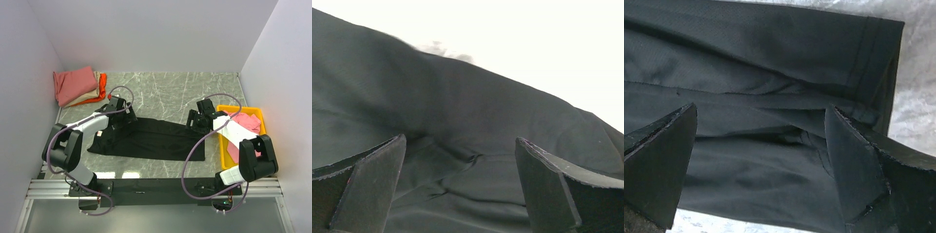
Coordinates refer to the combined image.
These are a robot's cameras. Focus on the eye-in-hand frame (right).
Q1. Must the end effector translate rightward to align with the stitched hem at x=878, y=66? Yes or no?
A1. Yes

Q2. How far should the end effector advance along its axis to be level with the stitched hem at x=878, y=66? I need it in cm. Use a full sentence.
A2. The stitched hem at x=878, y=66 lies ahead of the gripper tips, along the gripper axis, by 2.3cm.

